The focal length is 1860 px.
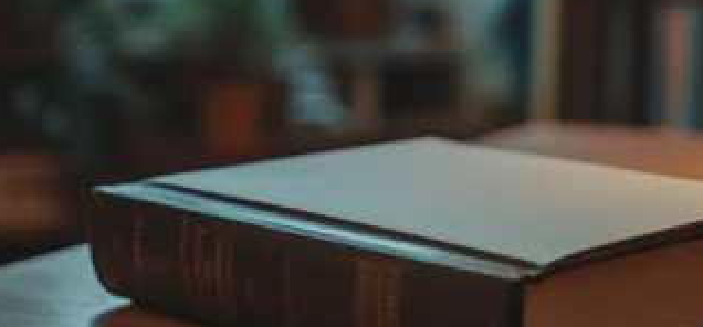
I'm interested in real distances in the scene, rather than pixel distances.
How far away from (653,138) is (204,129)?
1216 millimetres

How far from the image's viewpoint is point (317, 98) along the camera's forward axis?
294 cm

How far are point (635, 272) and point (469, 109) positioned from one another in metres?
2.22

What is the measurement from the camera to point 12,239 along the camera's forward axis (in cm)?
258

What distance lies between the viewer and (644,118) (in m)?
2.66

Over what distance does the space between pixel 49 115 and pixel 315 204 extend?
183cm

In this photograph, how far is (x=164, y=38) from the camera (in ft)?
8.90

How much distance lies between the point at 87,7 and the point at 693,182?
70.9 inches

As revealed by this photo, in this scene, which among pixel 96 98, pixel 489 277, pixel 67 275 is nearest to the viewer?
pixel 489 277

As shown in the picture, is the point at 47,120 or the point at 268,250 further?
the point at 47,120

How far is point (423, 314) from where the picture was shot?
727mm

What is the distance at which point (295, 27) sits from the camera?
9.37ft

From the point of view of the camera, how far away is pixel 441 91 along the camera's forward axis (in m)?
2.95

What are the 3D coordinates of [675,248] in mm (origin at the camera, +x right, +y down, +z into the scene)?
(136, 36, 785)

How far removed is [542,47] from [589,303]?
201cm

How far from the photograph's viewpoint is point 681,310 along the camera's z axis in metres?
0.79

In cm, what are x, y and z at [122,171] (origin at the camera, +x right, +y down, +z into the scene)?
(-32, 1, 260)

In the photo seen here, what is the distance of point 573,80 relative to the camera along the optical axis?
8.91 ft

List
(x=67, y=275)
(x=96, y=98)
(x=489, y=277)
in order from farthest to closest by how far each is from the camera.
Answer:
1. (x=96, y=98)
2. (x=67, y=275)
3. (x=489, y=277)

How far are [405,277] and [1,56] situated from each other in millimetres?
1965

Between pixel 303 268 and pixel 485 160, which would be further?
pixel 485 160

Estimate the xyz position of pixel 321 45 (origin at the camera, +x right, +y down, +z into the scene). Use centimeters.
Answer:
(-5, -18, 284)
